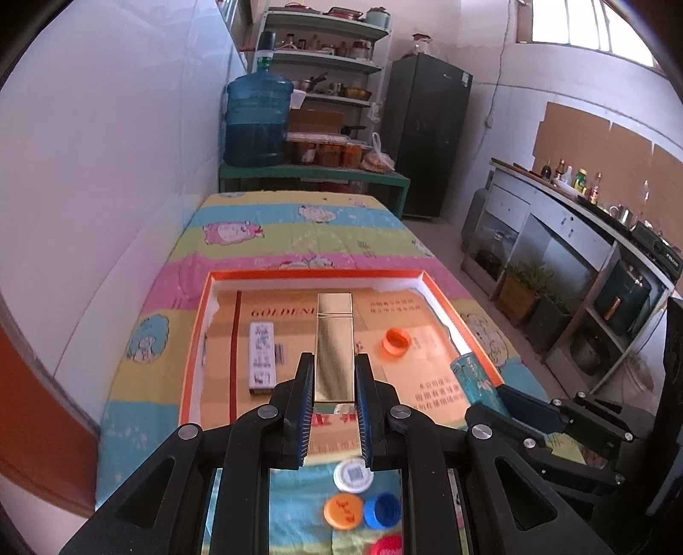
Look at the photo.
What is the distance between the camera and point column 281, row 133 (centimeters)? Answer in JSON.
Answer: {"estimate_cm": 90.8}
How far away does point column 384, row 222 sit from the point where this was shot (centimeters)? Answer in JSON.
Answer: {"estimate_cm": 60.7}
I need to know: is point column 270, row 441 over 12 cm from the camera? Answer in JSON.
Answer: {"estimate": false}
What's the distance between point column 342, row 274 and point column 270, row 441 (centimeters)? Answer in JSON.
Answer: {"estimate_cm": 28.7}
Is point column 342, row 274 or is point column 520, row 243 the farther one from the camera? Answer in JSON.
Answer: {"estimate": "point column 520, row 243"}
Point column 197, row 373 and point column 520, row 243: distance (centimeters)? Answer in JSON.
Answer: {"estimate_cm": 149.7}
At what distance from the camera does point column 442, row 217 appear (centimeters)? Answer in JSON.
Answer: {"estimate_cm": 237.0}
